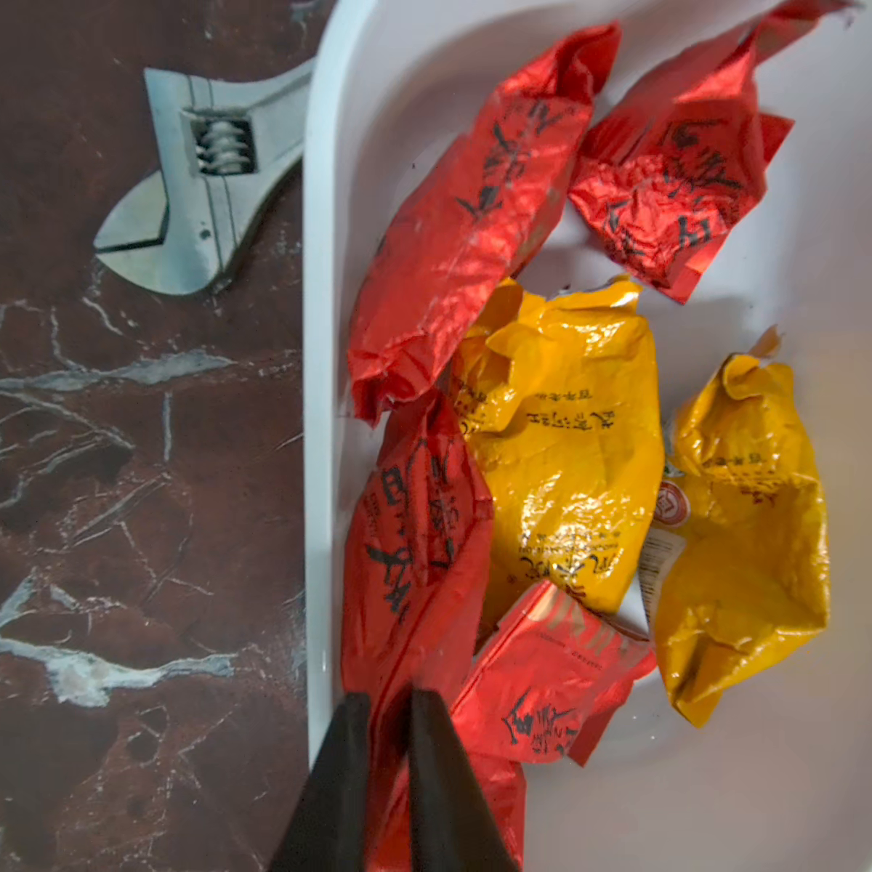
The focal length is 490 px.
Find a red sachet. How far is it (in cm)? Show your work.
Location: (676, 155)
Edges: (650, 70), (771, 159)
Apparent size = sqrt((771 - 650)**2 + (159 - 70)**2) = 150 px
Real size ~ 4.0 cm
Depth = focal length * real size / apparent size = 490 * 4.0 / 150 = 13.1 cm
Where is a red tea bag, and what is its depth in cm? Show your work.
Location: (420, 525)
Edges: (343, 610), (476, 622)
Apparent size = sqrt((476 - 343)**2 + (622 - 610)**2) = 134 px
Real size ~ 2.9 cm
Depth = focal length * real size / apparent size = 490 * 2.9 / 134 = 10.6 cm
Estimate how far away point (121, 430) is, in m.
0.163
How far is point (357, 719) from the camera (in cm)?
8.4
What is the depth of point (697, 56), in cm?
12.7
